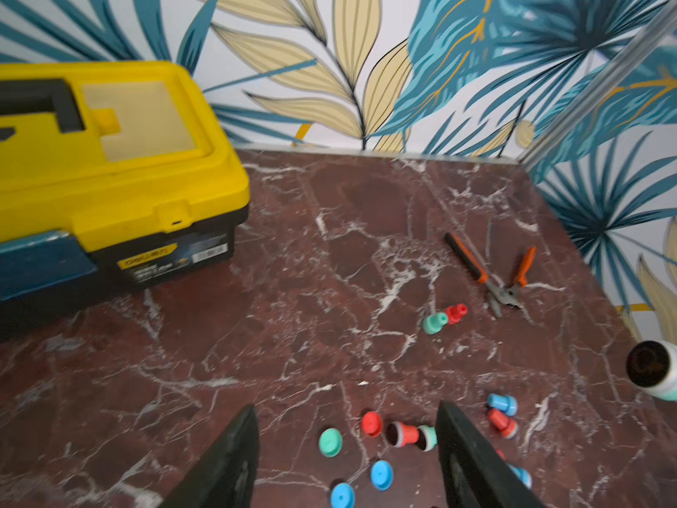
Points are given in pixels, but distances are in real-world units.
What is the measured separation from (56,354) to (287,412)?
0.254 m

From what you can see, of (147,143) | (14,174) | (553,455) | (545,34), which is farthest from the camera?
(545,34)

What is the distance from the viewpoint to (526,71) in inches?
23.32

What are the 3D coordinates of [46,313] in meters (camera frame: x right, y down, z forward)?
(-0.299, 0.057, 0.303)

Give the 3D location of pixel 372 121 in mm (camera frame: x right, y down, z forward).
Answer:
(72, -261, 597)

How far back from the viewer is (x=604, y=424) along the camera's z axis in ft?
1.537

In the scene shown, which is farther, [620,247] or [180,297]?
[620,247]

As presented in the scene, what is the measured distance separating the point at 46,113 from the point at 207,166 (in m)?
0.128

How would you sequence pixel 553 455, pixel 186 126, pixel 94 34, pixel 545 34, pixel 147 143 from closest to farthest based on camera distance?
pixel 147 143
pixel 186 126
pixel 94 34
pixel 553 455
pixel 545 34

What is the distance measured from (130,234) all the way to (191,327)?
0.147 metres

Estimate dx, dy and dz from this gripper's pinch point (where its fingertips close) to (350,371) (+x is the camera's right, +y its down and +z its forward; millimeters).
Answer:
(14, 101, 296)

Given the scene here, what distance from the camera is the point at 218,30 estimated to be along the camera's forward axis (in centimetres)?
40.1

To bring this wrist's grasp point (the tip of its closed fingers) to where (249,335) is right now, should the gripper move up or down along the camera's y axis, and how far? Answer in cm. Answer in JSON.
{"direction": "down", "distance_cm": 4.9}

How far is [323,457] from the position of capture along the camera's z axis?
33.6cm

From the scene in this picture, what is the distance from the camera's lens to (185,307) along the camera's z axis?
0.371 metres

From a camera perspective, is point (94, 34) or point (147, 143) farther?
point (94, 34)

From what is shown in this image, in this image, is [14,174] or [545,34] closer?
[14,174]

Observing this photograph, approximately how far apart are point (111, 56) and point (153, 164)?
0.908ft

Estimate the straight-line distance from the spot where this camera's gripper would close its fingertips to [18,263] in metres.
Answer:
0.274

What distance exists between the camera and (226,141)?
0.285 metres

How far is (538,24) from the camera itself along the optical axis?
20.19 inches

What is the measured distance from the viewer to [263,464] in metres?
0.318

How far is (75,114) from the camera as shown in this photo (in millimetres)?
251

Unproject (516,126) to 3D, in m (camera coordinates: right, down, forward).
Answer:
(0.467, -0.312, 0.727)

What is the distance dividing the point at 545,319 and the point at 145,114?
2.264ft

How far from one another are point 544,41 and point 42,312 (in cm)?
87.2

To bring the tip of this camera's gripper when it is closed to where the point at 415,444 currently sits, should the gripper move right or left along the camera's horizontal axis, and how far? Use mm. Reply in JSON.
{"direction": "right", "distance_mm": 98}
